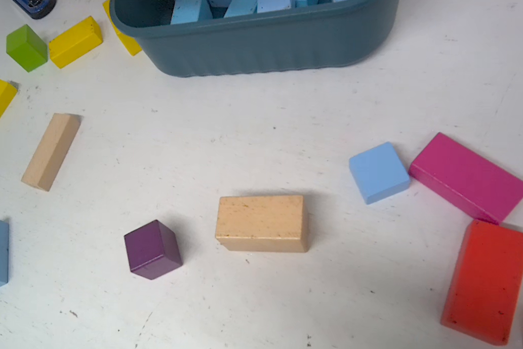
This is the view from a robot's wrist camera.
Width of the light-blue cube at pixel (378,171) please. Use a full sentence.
The span of the light-blue cube at pixel (378,171) from edge to edge is 1.2 in.

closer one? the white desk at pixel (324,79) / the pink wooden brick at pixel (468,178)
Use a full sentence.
Checking the white desk at pixel (324,79) against the pink wooden brick at pixel (468,178), the one with less depth is the pink wooden brick.

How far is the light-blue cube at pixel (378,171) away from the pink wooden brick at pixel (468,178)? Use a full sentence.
Going straight from the light-blue cube at pixel (378,171) to the pink wooden brick at pixel (468,178) covers 2.0 in.

